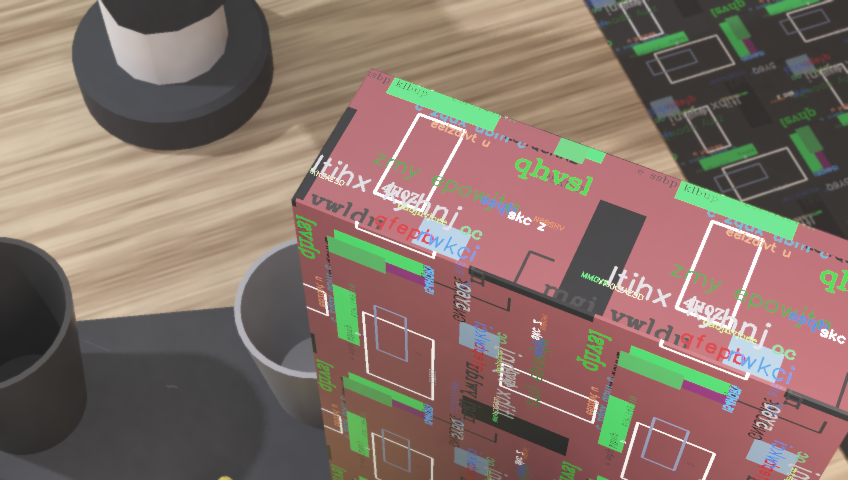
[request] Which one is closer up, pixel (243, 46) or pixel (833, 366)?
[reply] pixel (833, 366)
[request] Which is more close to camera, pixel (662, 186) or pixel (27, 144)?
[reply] pixel (662, 186)
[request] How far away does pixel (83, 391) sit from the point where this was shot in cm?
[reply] 73.4
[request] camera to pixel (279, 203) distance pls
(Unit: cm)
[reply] 81.9
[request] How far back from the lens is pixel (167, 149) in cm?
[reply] 83.3
